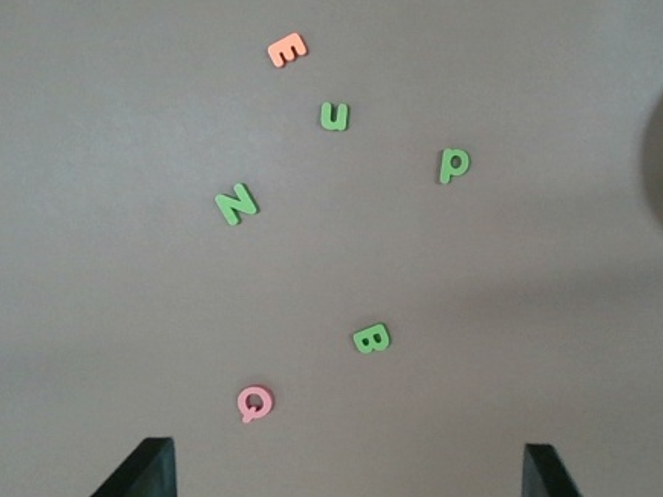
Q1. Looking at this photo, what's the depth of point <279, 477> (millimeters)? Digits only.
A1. 598

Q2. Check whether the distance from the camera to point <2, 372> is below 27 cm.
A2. no

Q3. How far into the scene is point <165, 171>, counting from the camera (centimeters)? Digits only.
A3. 56.9

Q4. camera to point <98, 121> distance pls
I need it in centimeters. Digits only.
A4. 56.9

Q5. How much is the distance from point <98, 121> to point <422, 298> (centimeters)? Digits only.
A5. 34.5

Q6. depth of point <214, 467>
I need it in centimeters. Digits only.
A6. 60.3

